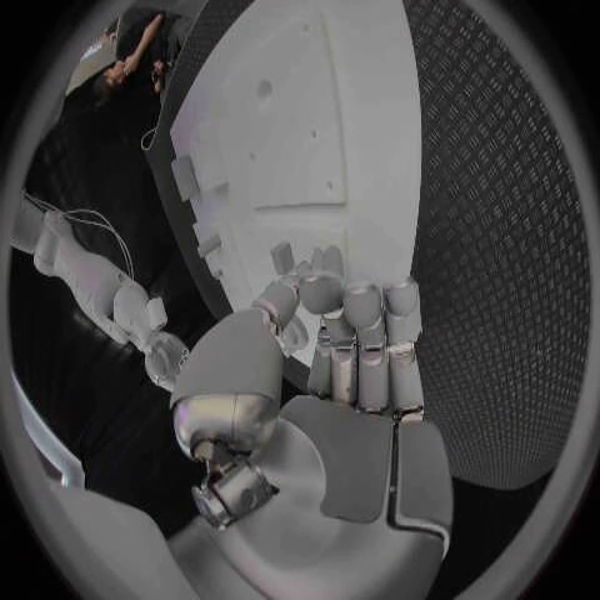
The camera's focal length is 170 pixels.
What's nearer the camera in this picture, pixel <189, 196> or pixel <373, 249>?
Pretty sure it's pixel <373, 249>.
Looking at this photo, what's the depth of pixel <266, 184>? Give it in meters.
About 0.14 m from the camera.
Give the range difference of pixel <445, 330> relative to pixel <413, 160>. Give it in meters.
That's about 0.04 m.
